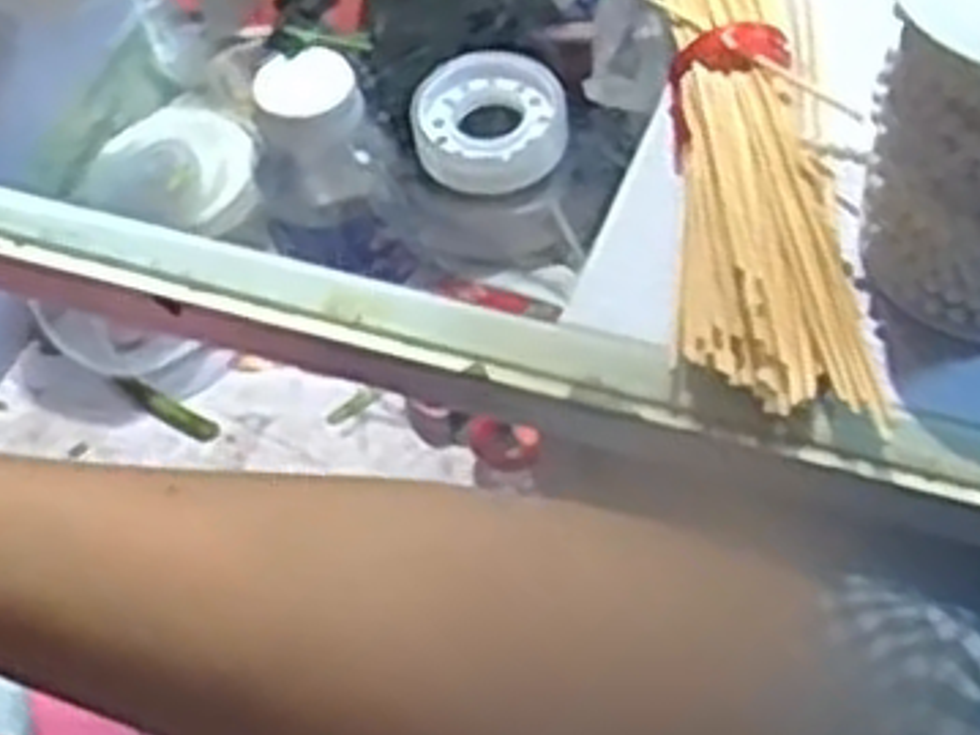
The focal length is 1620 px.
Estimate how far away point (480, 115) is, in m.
0.54
